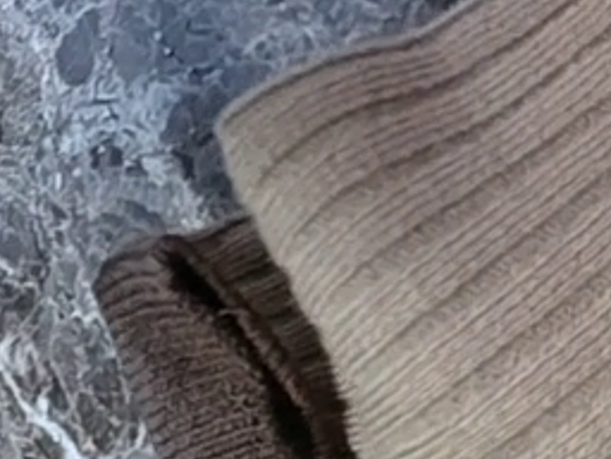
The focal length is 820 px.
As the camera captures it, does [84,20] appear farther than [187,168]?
Yes

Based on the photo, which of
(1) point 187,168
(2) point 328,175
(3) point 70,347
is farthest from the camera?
(3) point 70,347

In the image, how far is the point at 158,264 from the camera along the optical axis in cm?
10.0

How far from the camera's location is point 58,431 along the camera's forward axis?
149 millimetres

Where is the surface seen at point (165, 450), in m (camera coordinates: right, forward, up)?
(-0.018, 0.101, -0.028)

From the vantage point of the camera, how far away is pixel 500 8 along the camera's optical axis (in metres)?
0.085

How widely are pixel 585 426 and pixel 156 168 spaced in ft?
0.283

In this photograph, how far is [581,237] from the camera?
0.072m

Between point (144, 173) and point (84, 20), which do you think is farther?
point (84, 20)

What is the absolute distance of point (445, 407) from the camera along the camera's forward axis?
0.073 metres

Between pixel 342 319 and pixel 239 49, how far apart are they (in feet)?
0.190

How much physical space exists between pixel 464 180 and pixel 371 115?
0.46 inches

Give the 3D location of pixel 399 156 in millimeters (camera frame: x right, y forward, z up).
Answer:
(9, 79, 7)

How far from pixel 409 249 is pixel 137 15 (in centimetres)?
8.8

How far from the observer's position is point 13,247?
0.558 feet

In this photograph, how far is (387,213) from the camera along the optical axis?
0.077 meters

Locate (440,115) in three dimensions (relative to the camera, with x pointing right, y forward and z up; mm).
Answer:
(14, 81, 11)

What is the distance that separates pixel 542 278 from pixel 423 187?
0.56 inches

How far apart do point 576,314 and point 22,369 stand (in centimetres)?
12.6

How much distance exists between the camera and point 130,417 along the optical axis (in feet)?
0.436

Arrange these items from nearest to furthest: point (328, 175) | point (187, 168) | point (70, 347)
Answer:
point (328, 175), point (187, 168), point (70, 347)

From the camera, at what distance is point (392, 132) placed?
0.080 m
